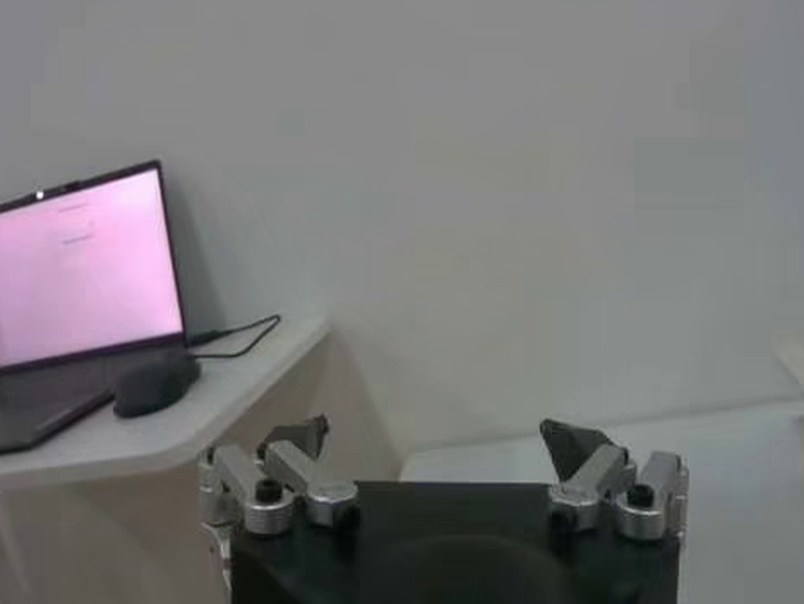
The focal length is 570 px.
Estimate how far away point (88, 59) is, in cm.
74.0
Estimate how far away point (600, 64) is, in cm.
61.8
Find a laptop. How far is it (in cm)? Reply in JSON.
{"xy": [47, 309], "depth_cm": 77.8}
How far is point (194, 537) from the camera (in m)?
0.866
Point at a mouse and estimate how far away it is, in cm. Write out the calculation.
Position in the image: (155, 383)
Opposite edges: (114, 405), (198, 361)
Span in pixels = √((198 − 114)² + (405 − 361)²) = 95 px
Actual span ≈ 8.8 cm
Distance from the camera = focal length × actual span / span in pixels = 570 × 8.8 / 95 = 52.8 cm
